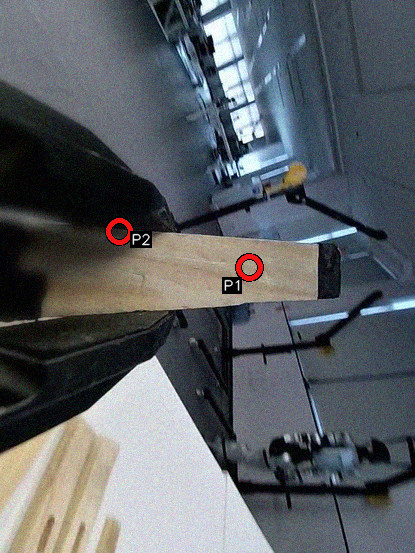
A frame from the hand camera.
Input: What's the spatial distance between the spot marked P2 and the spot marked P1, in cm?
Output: ~4.9 cm
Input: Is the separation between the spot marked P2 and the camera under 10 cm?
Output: yes
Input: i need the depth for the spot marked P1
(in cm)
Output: ~10.0 cm
